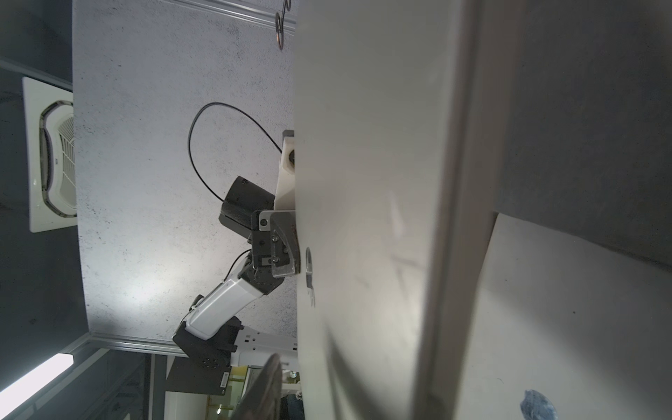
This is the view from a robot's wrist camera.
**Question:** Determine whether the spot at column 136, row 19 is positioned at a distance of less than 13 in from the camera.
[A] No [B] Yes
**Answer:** [A] No

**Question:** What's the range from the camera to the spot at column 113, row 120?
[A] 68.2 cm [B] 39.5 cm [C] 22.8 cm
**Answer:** [A] 68.2 cm

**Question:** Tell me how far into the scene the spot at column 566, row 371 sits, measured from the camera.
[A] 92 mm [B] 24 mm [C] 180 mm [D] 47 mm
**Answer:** [C] 180 mm

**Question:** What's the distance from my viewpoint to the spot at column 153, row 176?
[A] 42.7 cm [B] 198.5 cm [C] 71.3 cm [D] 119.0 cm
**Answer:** [C] 71.3 cm

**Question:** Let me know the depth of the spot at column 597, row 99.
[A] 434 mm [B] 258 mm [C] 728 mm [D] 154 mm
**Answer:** [D] 154 mm

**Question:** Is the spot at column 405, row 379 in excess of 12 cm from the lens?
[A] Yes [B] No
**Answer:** [B] No

